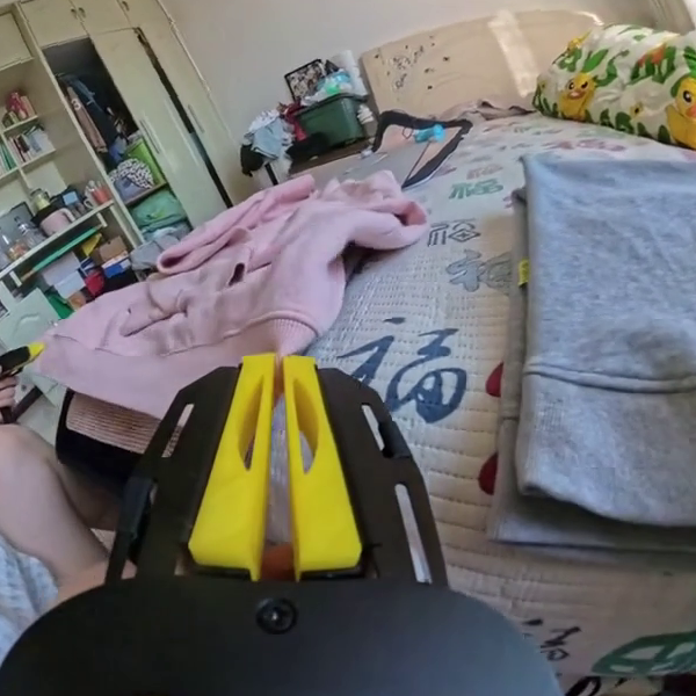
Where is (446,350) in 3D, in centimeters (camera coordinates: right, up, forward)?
(7.1, -0.2, 23.6)

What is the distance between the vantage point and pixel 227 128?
245.2 centimetres

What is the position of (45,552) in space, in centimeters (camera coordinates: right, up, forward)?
(-42.9, -30.6, 28.6)

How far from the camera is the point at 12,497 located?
283 mm

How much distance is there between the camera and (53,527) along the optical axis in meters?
0.32

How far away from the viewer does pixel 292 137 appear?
1980 mm

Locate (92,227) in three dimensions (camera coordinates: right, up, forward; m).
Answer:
(-1.731, 0.882, 1.748)

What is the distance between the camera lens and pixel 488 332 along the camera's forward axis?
0.790 ft

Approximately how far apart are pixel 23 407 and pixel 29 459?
2.17m

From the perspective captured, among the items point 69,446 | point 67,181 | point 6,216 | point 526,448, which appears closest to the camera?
point 526,448

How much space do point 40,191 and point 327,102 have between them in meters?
2.16

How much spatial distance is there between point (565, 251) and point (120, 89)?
2.95 meters

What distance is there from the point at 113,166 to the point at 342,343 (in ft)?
8.56

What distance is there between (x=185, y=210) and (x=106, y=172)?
0.69 meters

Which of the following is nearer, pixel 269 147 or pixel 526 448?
pixel 526 448

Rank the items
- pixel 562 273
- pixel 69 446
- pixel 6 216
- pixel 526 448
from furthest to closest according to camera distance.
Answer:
pixel 6 216 → pixel 69 446 → pixel 562 273 → pixel 526 448

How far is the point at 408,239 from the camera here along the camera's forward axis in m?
0.38

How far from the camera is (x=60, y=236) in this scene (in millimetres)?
1522

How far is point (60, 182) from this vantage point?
5.860ft

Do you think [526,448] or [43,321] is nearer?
[526,448]

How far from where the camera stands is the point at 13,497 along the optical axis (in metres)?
0.28

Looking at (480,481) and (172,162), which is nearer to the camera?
(480,481)

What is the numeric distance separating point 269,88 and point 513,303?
2.87m
